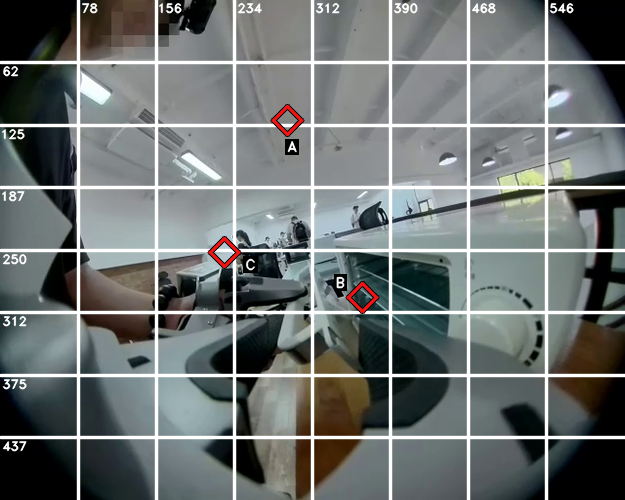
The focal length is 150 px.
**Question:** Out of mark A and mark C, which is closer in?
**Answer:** Mark A

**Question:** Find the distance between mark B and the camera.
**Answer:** 0.39 m

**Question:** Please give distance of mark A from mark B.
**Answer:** 3.51 m

